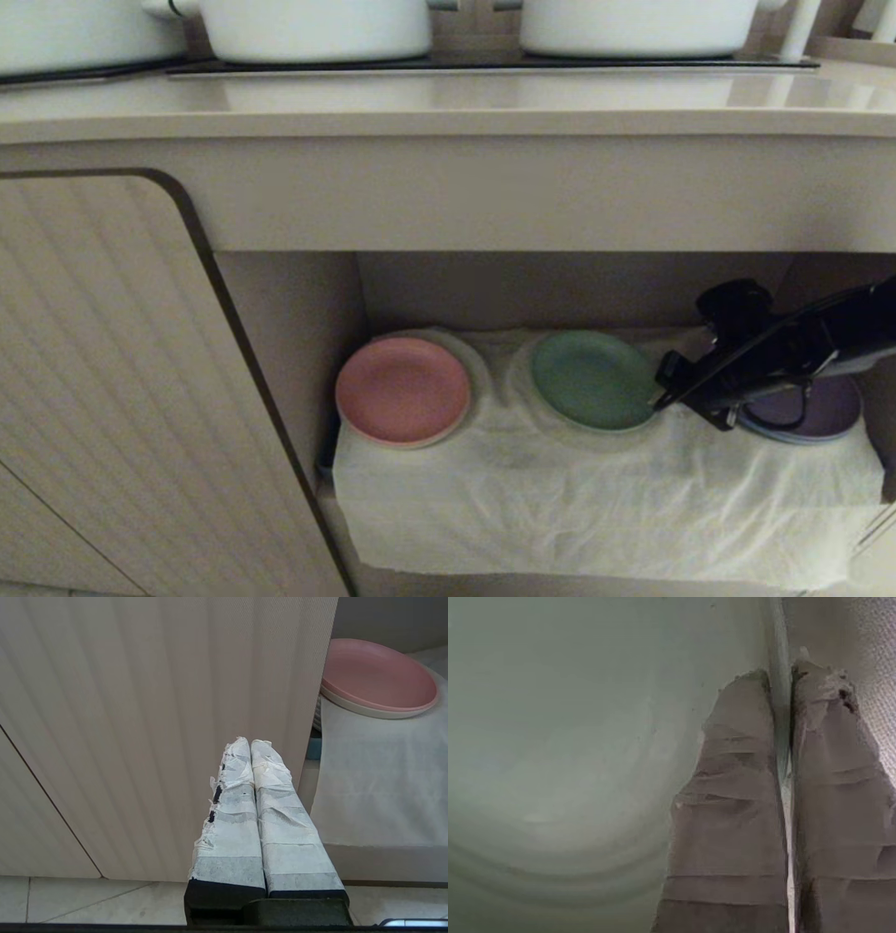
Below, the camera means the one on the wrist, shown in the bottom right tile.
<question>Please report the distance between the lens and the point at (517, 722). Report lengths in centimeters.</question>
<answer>20.4 centimeters</answer>
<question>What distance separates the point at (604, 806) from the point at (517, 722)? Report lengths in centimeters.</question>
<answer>3.7 centimeters</answer>
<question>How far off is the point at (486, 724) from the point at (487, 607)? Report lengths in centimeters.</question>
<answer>3.9 centimeters</answer>
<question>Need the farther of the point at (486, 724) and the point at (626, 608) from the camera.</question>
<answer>the point at (486, 724)</answer>
